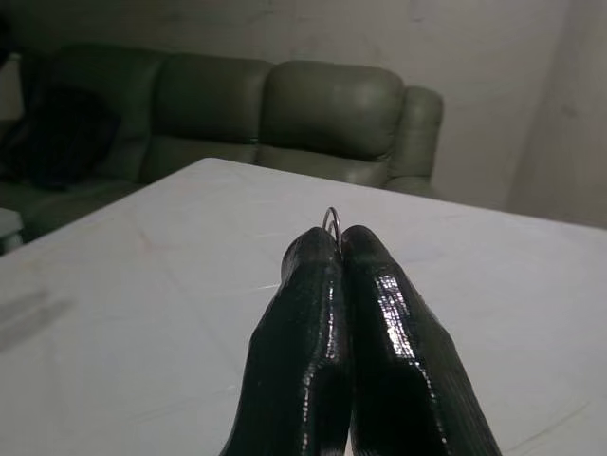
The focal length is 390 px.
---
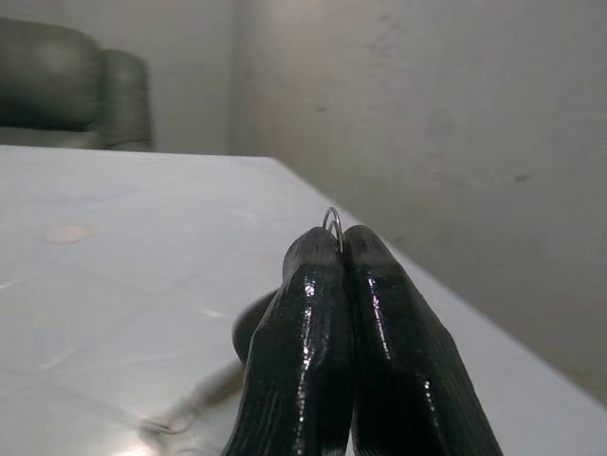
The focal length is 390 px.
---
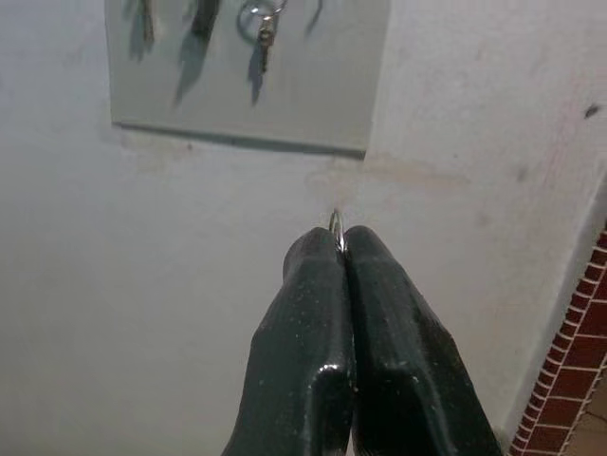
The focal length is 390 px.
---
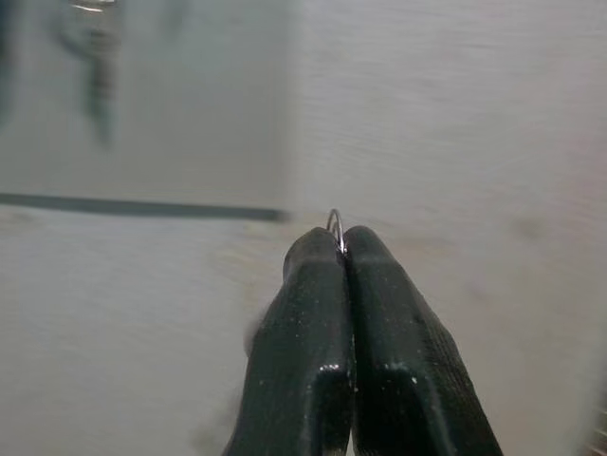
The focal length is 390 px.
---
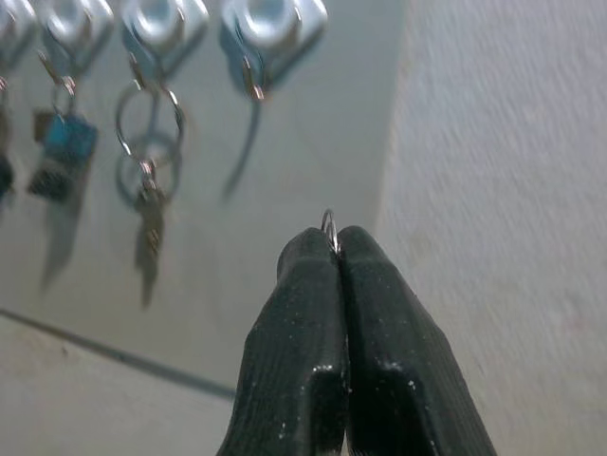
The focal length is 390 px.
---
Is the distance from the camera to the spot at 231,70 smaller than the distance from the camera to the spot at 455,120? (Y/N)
N
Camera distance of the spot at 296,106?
16.8 centimetres
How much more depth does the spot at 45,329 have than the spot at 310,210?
8.3 centimetres
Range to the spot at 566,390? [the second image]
29.4 centimetres
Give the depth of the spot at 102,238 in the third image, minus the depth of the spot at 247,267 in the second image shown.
11.2 centimetres
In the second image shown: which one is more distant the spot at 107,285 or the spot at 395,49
The spot at 395,49
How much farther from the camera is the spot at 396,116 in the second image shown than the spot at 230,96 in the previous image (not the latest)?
57.0 centimetres
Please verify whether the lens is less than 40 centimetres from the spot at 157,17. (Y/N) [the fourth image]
Y
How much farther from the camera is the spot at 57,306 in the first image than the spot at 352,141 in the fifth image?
15.4 centimetres
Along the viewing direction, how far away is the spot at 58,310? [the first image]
31.4 centimetres
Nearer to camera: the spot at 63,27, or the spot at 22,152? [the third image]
The spot at 63,27
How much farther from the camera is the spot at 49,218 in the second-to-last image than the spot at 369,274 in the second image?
21.8 centimetres
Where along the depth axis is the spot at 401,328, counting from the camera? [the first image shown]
6.2 centimetres
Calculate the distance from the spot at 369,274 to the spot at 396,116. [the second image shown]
80.6 centimetres
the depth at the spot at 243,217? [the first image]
53.8 centimetres
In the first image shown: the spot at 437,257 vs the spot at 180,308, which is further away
The spot at 437,257
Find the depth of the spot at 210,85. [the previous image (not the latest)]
24.8 centimetres
